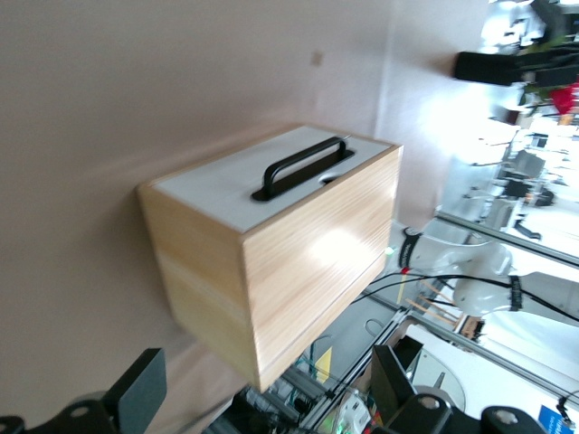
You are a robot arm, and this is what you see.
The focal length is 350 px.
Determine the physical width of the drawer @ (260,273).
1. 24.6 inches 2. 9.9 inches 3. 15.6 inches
3
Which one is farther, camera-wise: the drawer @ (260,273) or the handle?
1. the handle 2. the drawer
1
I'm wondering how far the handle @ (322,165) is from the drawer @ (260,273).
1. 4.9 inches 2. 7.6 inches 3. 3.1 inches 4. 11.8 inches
2
